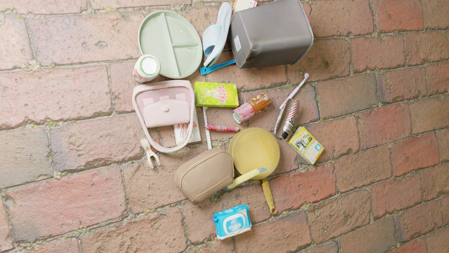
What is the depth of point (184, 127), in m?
1.095
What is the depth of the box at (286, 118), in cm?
125.1
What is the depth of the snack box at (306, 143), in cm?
129.4
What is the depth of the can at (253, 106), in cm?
118.6
